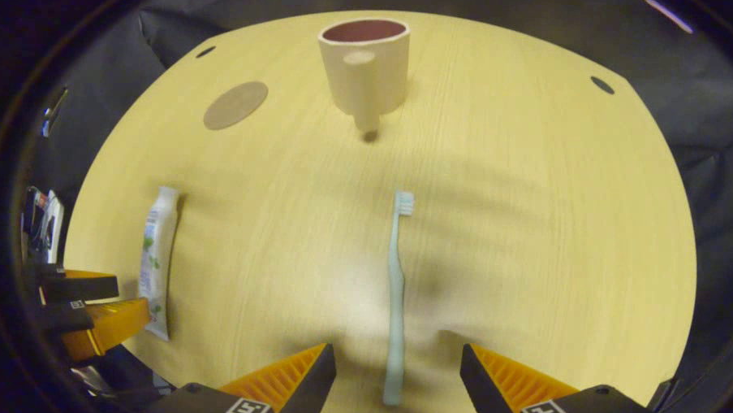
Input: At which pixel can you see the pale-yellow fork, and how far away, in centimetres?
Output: no pale-yellow fork in view
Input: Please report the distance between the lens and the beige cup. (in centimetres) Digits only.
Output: 16.3
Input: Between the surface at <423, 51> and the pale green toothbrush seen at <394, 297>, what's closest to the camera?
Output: pale green toothbrush seen at <394, 297>
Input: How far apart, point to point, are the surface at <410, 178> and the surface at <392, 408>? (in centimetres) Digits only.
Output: 21.7
